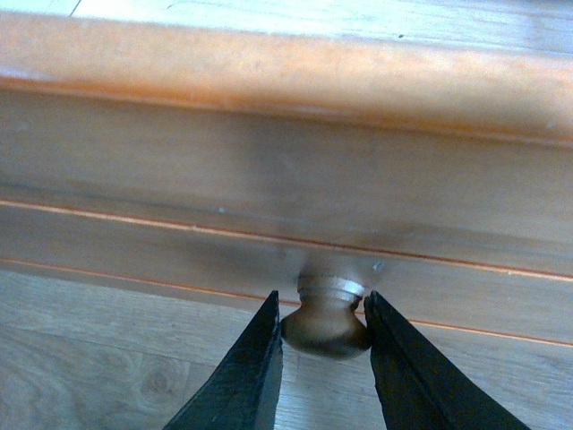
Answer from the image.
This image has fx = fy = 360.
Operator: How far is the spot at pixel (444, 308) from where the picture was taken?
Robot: 9.9 cm.
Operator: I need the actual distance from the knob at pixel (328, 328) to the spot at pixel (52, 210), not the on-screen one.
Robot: 6.5 cm.
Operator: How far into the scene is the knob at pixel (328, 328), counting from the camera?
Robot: 8.5 cm.
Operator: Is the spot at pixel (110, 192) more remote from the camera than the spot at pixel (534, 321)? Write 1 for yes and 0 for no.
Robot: 0
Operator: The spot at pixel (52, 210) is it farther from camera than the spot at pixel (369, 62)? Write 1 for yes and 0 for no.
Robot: 1
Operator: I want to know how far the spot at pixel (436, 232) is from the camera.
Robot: 6.4 cm.
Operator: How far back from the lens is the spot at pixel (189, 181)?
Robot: 6.1 cm.
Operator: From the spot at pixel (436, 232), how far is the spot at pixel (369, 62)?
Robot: 3.4 cm.
